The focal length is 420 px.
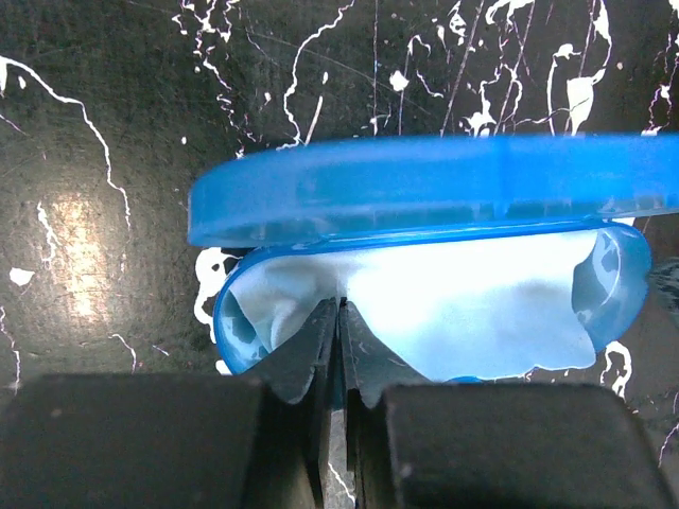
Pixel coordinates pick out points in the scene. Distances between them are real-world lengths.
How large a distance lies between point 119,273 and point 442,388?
12.2cm

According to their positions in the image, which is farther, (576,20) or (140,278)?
(576,20)

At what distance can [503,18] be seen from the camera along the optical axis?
15.0cm

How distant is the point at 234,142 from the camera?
13.3 centimetres

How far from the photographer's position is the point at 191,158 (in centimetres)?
13.1

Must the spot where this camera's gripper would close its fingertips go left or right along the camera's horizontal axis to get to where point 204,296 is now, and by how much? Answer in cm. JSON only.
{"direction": "left", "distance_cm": 4.5}

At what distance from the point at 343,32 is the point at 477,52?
2.03 inches

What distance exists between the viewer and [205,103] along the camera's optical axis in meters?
0.128

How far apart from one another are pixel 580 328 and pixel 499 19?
12.1 cm

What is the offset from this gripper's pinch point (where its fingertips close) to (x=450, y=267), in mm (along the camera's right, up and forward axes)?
(42, 16, 4)

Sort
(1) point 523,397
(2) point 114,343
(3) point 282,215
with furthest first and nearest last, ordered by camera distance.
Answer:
(2) point 114,343
(3) point 282,215
(1) point 523,397

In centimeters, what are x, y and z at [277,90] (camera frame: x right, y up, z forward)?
(-2.1, 5.4, 13.4)

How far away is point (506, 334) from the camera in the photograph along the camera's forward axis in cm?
16.1

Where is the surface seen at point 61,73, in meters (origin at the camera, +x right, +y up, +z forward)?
(-0.080, 0.053, 0.116)

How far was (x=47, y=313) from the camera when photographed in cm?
12.8

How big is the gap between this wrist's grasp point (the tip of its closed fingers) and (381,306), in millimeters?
17

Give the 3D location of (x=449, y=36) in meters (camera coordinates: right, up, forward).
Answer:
(0.039, 0.079, 0.146)

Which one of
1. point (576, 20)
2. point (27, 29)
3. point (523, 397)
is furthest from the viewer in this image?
point (576, 20)

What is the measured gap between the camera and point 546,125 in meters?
0.165

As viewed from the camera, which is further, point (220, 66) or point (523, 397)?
point (220, 66)

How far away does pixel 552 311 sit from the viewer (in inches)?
6.37

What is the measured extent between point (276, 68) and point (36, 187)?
0.080 metres

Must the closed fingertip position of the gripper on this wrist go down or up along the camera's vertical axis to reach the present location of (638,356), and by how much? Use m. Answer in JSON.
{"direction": "down", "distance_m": 0.031}

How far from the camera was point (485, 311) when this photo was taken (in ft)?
0.524

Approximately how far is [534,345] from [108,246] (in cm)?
15.7

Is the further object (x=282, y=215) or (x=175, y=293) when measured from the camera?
(x=175, y=293)

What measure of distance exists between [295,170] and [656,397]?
6.3 centimetres
